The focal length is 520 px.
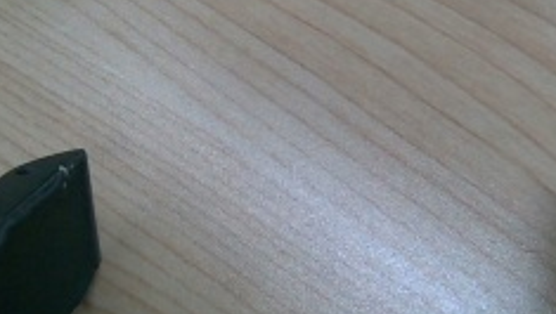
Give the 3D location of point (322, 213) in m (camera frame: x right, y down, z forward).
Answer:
(0.009, 0.011, 0.101)

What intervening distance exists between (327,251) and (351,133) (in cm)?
2.6

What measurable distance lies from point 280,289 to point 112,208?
37mm

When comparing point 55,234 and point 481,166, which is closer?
point 55,234

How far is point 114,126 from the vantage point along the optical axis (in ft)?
0.365

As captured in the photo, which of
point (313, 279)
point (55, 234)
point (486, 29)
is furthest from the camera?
point (486, 29)

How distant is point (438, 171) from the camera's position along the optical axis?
0.104m

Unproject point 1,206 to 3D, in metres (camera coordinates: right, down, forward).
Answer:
(-0.034, 0.006, 0.065)

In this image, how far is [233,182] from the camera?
4.12 inches

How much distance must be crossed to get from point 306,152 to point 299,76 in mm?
19

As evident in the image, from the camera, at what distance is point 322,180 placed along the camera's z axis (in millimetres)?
104

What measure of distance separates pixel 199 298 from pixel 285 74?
0.167 ft

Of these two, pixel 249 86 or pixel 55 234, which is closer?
pixel 55 234

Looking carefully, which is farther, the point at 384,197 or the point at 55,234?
the point at 384,197

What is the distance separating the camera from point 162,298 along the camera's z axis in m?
0.096

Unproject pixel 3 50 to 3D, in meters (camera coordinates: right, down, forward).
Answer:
(-0.064, -0.025, 0.121)

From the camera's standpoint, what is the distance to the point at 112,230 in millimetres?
102

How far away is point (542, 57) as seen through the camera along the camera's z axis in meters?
0.114

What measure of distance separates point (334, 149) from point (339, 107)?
10 mm

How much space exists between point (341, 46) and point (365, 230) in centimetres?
4.4

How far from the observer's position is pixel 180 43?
4.71 inches

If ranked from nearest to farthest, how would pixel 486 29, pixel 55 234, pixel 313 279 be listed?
pixel 55 234, pixel 313 279, pixel 486 29

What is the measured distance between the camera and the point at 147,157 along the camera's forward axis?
10.8cm
